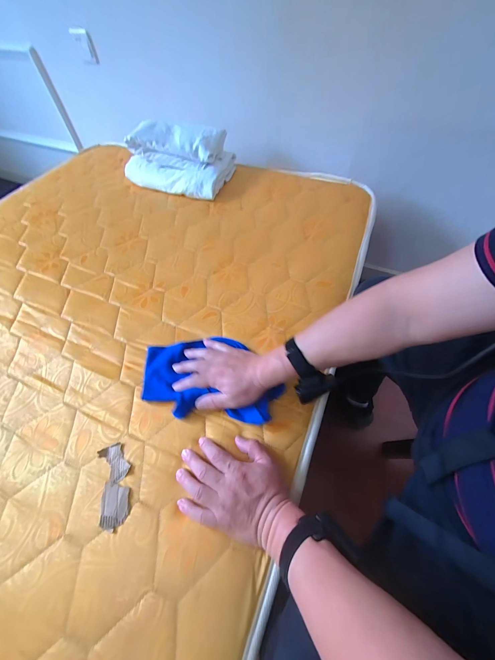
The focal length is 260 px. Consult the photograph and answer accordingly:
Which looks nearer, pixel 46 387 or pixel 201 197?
pixel 46 387

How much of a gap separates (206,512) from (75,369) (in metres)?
0.37

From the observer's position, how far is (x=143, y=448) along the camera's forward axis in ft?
1.42

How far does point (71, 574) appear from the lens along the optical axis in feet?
1.14

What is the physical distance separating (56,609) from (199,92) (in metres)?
1.47

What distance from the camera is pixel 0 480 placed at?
41.5 cm

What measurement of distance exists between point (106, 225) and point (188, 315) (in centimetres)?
43.4

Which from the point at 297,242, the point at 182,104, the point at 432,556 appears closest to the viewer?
the point at 432,556

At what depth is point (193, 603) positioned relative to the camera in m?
0.34

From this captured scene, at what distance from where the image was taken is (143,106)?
110.7cm

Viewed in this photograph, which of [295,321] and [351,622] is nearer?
[351,622]

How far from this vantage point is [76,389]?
0.49 meters

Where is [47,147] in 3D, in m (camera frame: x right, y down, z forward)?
(-1.149, -1.047, 1.470)

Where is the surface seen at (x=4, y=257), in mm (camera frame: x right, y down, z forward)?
(-661, -197, 697)

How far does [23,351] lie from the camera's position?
1.780 ft

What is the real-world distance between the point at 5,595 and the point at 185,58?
1.35 meters

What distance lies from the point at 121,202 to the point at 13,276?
37.6 cm

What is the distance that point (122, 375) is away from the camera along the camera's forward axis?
0.50 m

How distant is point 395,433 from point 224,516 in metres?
0.77

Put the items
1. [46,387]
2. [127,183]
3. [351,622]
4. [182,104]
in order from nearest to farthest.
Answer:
[351,622] → [46,387] → [127,183] → [182,104]

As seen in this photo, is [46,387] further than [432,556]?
Yes

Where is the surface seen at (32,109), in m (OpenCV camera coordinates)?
(-1.090, -1.119, 1.297)

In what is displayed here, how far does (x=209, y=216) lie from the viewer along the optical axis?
0.77 metres
